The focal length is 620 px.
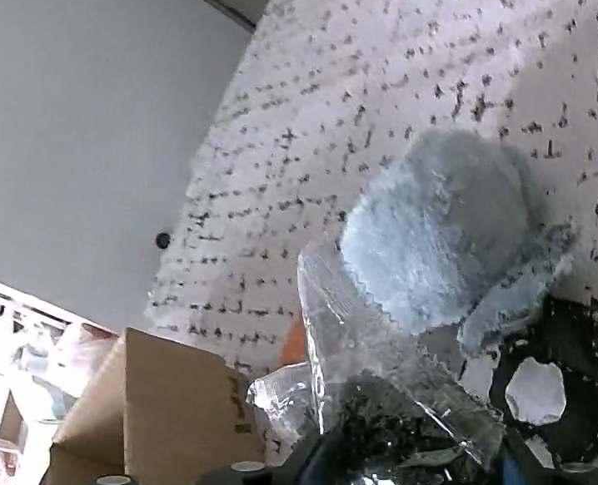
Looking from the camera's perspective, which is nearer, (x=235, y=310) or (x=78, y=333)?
(x=235, y=310)

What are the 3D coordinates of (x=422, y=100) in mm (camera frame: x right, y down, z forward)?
(79, -94, 396)

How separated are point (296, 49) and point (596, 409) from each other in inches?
17.73

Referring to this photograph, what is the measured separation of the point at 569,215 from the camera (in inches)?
10.15

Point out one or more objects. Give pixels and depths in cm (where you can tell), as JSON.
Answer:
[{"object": "fluffy light-blue plush", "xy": [440, 234], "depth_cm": 23.5}, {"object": "black lace ring", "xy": [556, 400]}]

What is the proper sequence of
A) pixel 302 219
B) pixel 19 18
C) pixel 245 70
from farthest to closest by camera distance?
pixel 19 18, pixel 245 70, pixel 302 219

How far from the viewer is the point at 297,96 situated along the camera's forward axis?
1.724 ft

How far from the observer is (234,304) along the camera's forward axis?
47.6 cm

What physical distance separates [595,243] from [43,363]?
1.588 metres

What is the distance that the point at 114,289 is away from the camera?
1.496 meters

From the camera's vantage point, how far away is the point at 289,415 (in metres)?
0.143

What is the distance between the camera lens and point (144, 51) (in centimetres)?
154.2

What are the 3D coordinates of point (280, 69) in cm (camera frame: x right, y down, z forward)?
(-2.1, -16.2, 57.0)

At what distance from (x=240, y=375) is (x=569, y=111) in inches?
10.53

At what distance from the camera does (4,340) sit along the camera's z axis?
2.400 meters

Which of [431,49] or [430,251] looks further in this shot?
[431,49]

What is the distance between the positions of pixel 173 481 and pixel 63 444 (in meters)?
0.178

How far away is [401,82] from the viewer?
0.424 m
